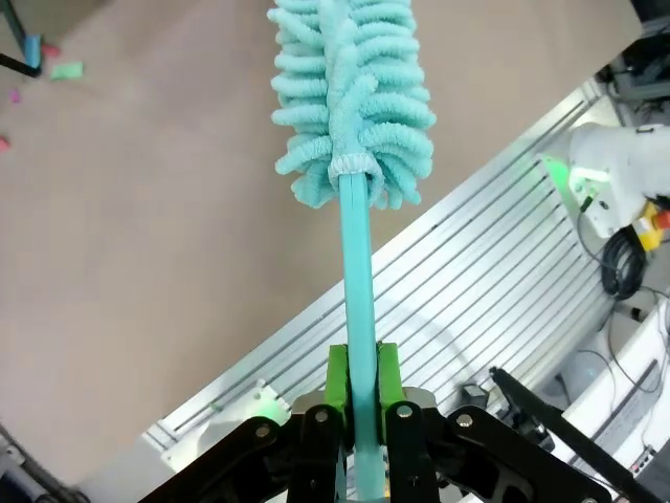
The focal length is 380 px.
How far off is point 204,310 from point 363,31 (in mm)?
327

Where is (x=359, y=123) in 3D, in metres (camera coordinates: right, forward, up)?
(0.007, 0.124, 0.046)

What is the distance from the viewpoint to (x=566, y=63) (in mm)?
410

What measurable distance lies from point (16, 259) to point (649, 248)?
40.96 inches

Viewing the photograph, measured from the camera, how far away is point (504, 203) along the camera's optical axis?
0.59 m

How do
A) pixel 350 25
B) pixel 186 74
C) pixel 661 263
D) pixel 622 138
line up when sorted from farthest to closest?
pixel 661 263
pixel 622 138
pixel 186 74
pixel 350 25

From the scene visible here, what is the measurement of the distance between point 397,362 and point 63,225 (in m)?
0.38

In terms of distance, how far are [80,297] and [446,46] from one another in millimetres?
493

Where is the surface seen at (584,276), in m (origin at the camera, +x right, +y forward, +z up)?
(0.490, 0.653, -0.036)

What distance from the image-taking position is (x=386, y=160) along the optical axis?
0.445 feet

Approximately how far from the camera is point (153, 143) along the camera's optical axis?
335mm

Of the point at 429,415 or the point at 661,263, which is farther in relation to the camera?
the point at 661,263

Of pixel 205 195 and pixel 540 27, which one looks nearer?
pixel 205 195

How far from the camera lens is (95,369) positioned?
366mm

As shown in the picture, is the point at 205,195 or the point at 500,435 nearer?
the point at 500,435

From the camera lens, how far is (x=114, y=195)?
0.34 m

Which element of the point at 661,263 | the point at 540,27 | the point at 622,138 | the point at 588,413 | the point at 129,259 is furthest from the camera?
the point at 661,263

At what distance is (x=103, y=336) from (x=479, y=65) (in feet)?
1.74

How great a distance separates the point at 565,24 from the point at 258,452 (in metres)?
0.60

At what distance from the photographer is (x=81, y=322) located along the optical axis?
1.158 feet

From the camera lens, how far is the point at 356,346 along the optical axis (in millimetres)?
124

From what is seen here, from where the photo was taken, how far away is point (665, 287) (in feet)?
2.11

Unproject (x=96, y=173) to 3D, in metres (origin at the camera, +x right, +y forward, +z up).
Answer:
(-0.248, 0.328, 0.087)
